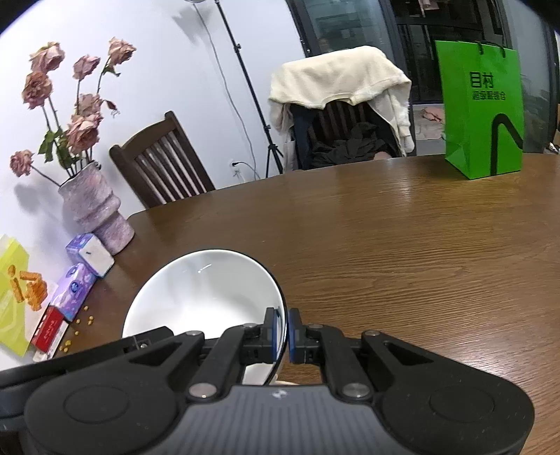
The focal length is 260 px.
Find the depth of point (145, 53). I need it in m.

roughly 0.799 metres

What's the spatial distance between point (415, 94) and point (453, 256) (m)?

roughly 3.579 metres

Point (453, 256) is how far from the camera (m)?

roughly 0.298 metres

